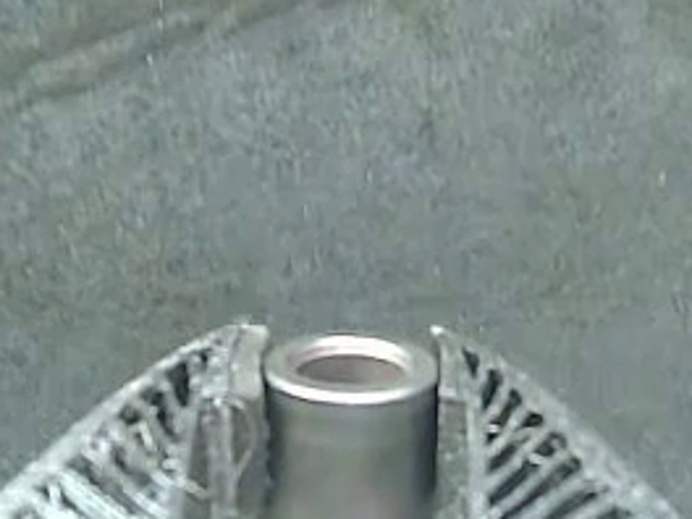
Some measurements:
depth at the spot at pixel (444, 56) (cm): 21.4
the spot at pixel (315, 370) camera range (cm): 13.1
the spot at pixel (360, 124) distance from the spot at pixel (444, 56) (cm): 2.0
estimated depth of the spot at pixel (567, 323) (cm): 20.4
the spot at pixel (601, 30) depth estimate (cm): 20.9
